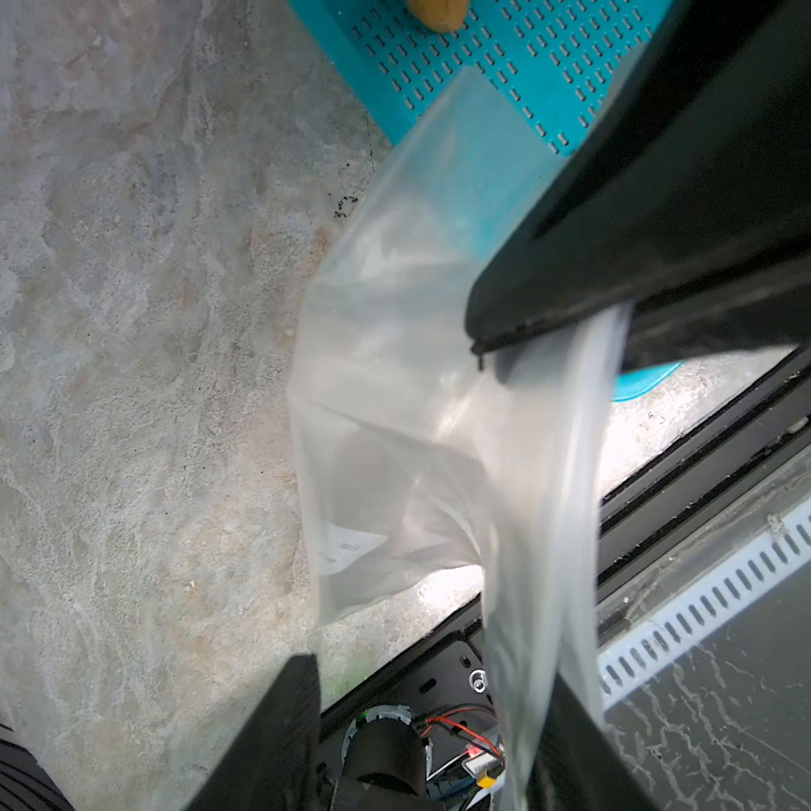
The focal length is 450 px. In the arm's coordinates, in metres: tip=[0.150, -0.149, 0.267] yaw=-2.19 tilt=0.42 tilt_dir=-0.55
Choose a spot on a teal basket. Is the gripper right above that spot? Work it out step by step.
Teal basket: at (548, 48)
Spot straight below the gripper: (427, 463)
Error right in the image: about 0.091 m
Error up in the image: about 0.289 m
Image right, in the arm's axes = (cos(yaw), sin(yaw)) = (cos(-2.19), sin(-2.19)) = (-0.580, -0.814)
Image up, in the arm's axes = (-sin(yaw), cos(yaw)) = (0.814, -0.580)
Move = error right * image right + error up * image up = 0.091 * (-0.580, -0.814) + 0.289 * (0.814, -0.580) = (0.182, -0.242) m
New position = tip + move = (0.150, -0.149) + (0.182, -0.242) = (0.332, -0.391) m
Distance to move = sqrt(0.182^2 + (-0.242)^2) = 0.303 m
Lined up (within 0.02 m)? 0.303 >= 0.02, so no
